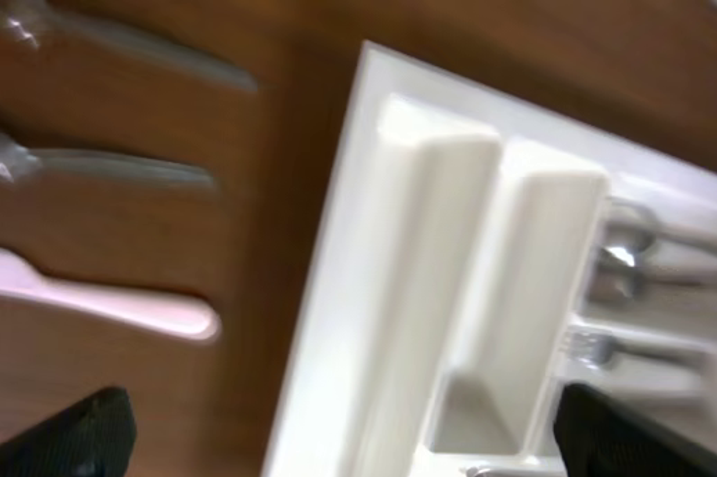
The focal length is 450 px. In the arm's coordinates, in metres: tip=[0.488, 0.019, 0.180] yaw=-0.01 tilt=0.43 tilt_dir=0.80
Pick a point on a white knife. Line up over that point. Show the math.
White knife: at (57, 289)
Spot straight below the gripper: (253, 261)
Error right in the picture ≈ -0.105 m
Error up in the picture ≈ -0.011 m
Picture right, in the arm's axes = (cos(yaw), sin(yaw)) = (cos(-0.01), sin(-0.01)) = (1.000, -0.010)
Picture up, in the arm's axes = (-sin(yaw), cos(yaw)) = (0.010, 1.000)
Move = error right × picture right + error up × picture up = -0.105 × (1.000, -0.010) + (-0.011) × (0.010, 1.000) = (-0.105, -0.010) m
New position = tip + move = (0.488, 0.019) + (-0.105, -0.010) = (0.383, 0.009) m
Distance to move = √((-0.105)² + (-0.010)²) = 0.105 m
Lined up already (within 0.02 m)? 0.105 ≥ 0.02, so no
